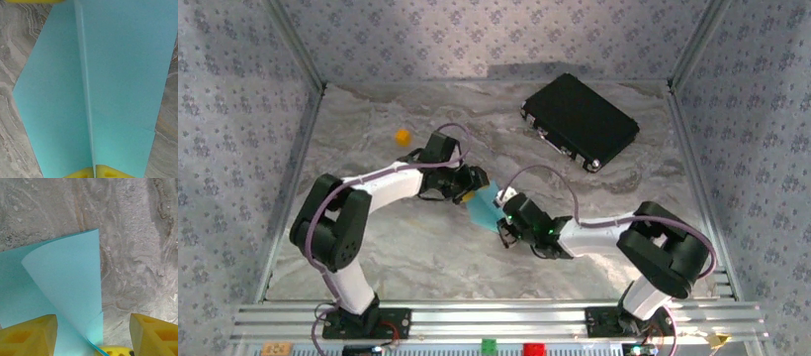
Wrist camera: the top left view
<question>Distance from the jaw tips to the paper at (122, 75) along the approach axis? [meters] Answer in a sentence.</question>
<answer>Projected onto the approach axis, the distance from the fingertips to the paper at (122, 75) comes to 0.051 meters.</answer>
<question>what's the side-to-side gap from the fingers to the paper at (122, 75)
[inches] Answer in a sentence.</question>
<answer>Taken left-right from the claw, the paper at (122, 75) is located 0.7 inches to the right.</answer>
